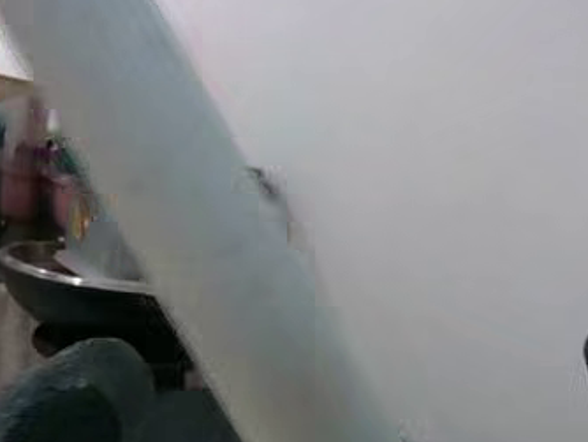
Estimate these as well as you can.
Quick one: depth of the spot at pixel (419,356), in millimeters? 885 millimeters.
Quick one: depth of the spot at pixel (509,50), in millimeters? 844 millimeters.
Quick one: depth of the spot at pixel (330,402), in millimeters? 100 millimeters.
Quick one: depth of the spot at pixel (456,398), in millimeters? 832 millimeters.
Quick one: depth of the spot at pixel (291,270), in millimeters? 109 millimeters.
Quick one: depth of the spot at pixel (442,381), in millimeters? 852 millimeters.
